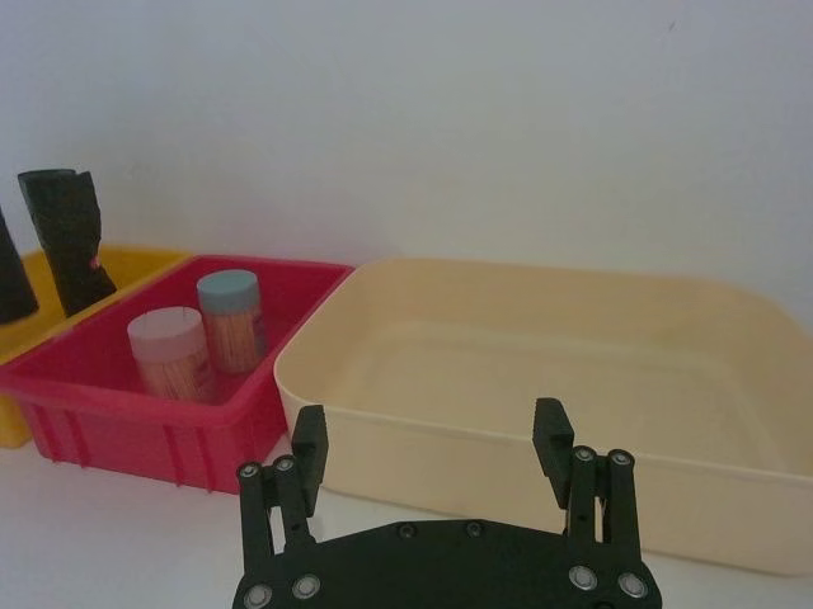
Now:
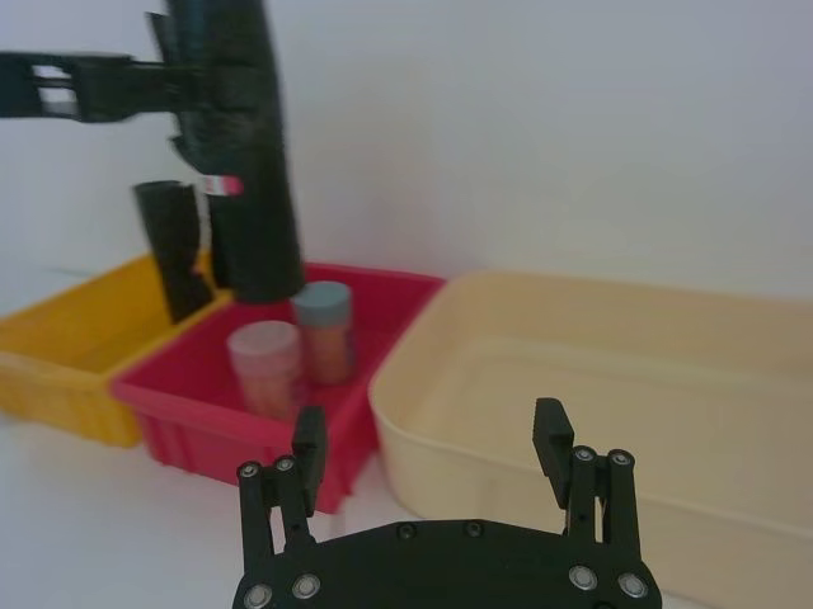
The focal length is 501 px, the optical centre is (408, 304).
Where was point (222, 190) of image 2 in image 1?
moved
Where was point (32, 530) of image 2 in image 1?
out of view
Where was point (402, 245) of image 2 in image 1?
[313, 232]
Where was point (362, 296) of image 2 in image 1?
[268, 283]
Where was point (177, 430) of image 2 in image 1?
[70, 421]
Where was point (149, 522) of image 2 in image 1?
[39, 521]
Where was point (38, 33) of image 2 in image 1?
out of view
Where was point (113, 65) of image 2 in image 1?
moved
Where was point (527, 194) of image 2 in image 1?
[432, 180]
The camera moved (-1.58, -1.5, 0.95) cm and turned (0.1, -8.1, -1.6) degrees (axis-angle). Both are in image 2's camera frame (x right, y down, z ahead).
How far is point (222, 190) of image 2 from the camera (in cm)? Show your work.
In image 1: it moved, so can't triangulate
Estimated depth ≈ 28.3 cm
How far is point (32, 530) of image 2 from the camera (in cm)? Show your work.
In image 1: out of view, so can't triangulate
Estimated depth ≈ 32.8 cm
